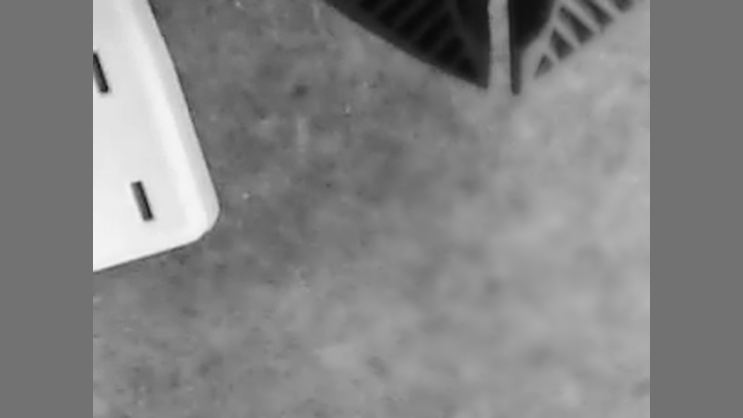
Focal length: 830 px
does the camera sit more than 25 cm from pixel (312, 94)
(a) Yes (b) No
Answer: (b) No
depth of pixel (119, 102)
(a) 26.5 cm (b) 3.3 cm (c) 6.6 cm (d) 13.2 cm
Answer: (d) 13.2 cm
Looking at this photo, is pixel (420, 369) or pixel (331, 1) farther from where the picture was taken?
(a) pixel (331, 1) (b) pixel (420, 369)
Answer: (b) pixel (420, 369)
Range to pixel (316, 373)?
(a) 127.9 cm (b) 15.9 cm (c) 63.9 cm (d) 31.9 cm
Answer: (b) 15.9 cm
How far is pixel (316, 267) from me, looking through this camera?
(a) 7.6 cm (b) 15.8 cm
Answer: (b) 15.8 cm
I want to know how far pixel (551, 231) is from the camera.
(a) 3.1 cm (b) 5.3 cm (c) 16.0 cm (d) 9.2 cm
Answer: (c) 16.0 cm
